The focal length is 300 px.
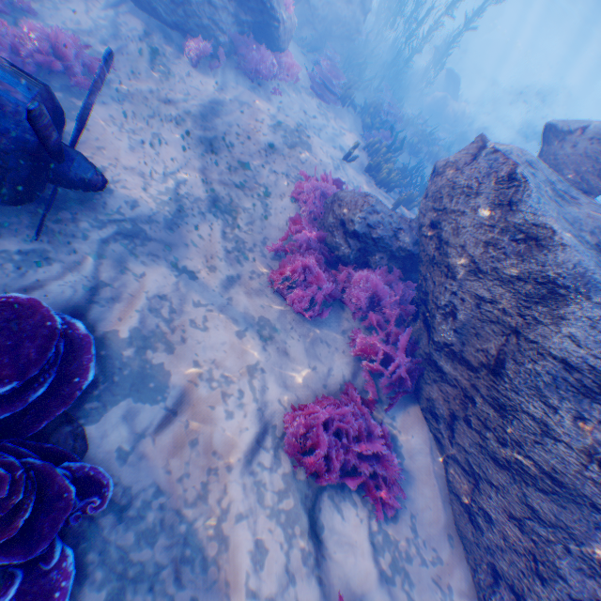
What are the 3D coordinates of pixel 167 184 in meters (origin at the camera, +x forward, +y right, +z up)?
(5.75, -2.54, 2.22)

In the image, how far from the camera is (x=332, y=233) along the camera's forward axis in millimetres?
6301

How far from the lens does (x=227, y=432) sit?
12.9 ft

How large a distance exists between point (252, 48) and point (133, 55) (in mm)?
3199

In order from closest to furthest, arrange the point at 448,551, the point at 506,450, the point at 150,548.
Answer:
1. the point at 150,548
2. the point at 506,450
3. the point at 448,551

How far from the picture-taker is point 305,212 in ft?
22.7

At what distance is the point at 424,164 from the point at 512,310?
12430 millimetres

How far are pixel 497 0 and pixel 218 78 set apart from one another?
18.1 metres

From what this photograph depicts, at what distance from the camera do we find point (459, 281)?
4723 millimetres

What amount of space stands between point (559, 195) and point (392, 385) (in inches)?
159

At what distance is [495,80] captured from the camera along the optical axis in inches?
2231

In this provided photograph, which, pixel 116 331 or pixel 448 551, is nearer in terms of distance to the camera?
pixel 116 331

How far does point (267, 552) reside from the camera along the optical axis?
10.7 feet

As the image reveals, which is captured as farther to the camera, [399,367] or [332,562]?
[399,367]

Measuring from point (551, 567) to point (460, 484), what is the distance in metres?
1.24

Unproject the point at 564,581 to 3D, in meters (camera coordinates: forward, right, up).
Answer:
(3.51, 3.08, -3.28)

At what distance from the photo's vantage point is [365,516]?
4.05m

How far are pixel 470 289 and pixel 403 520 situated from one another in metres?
3.50

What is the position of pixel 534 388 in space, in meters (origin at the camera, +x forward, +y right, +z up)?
(3.74, 2.92, -1.09)

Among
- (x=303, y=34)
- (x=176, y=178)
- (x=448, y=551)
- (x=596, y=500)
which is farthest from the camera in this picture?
(x=303, y=34)

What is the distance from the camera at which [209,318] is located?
4.69 meters

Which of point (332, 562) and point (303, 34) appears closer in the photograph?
point (332, 562)

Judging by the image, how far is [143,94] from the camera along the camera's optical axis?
6.76 m
